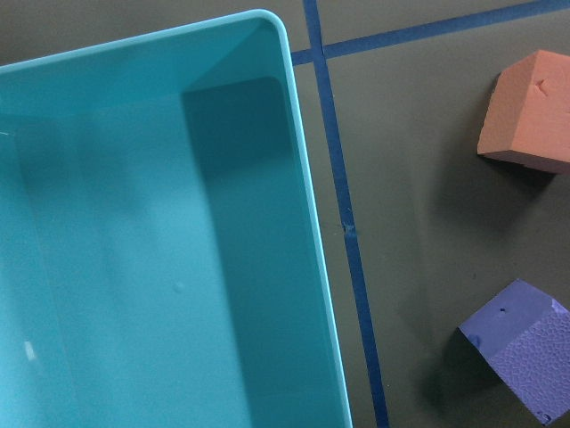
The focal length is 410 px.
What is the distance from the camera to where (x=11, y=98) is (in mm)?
267

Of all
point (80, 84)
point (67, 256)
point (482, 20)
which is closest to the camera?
point (80, 84)

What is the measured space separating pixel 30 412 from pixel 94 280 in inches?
4.29

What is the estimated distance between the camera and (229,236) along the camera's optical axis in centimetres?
33.1

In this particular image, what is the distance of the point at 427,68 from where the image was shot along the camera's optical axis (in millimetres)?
305

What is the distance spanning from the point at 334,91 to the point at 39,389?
1.079 ft

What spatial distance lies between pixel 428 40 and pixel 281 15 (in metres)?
0.11

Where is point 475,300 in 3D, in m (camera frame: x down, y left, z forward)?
(0.065, -0.148, 0.323)

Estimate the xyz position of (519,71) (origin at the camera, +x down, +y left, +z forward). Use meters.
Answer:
(-0.094, -0.152, 0.268)

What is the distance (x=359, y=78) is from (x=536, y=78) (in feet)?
0.38

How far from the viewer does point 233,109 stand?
31.9 cm

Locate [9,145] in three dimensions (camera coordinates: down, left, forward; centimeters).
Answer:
(-5.6, 22.0, 33.0)

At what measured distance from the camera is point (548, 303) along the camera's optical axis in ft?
0.89

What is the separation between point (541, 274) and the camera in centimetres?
31.7

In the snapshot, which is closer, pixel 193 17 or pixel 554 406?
pixel 554 406

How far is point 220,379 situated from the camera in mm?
345

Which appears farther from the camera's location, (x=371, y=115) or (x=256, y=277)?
(x=256, y=277)

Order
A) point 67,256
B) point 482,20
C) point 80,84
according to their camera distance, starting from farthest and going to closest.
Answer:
point 67,256
point 482,20
point 80,84

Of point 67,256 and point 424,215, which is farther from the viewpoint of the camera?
point 67,256

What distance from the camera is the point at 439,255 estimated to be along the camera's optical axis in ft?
1.05

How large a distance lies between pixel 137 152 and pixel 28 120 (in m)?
0.09

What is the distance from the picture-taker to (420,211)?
31.8 cm

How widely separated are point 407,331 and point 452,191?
0.379 ft
